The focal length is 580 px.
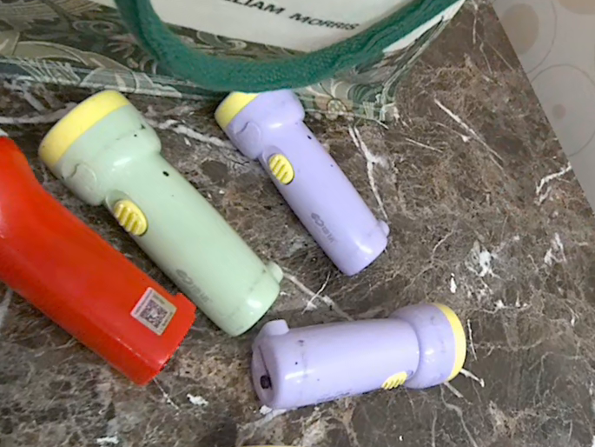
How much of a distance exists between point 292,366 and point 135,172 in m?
0.110

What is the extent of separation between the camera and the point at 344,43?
0.266 meters

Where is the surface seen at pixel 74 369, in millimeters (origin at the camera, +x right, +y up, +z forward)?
(-93, -59, 271)

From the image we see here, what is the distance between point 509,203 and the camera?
0.492 metres

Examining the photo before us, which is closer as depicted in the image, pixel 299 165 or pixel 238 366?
pixel 238 366

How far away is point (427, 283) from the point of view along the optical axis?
39.9 centimetres

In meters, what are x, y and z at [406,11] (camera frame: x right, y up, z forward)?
(0.051, 0.090, 0.262)

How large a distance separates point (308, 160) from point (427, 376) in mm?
134

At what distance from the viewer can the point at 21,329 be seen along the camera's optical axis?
267 mm

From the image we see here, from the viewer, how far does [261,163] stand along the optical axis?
0.352m

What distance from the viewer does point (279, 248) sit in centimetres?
35.0

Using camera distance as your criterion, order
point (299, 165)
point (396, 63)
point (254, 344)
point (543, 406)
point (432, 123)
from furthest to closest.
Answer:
point (432, 123), point (543, 406), point (396, 63), point (299, 165), point (254, 344)

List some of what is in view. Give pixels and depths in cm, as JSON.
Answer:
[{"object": "white-ringed red flashlight", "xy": [38, 240], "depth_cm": 25.2}, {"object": "pale green flashlight", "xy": [166, 223], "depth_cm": 28.2}, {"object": "short lilac flashlight", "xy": [310, 178], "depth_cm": 34.0}, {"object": "crosswise lilac flashlight", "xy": [354, 350], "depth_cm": 29.9}]

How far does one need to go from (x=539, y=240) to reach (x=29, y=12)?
407 millimetres

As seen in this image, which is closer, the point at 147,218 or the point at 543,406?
the point at 147,218

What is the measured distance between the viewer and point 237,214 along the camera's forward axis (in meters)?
0.345

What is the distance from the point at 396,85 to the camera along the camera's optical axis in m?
0.445

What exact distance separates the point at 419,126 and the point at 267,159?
6.94 inches
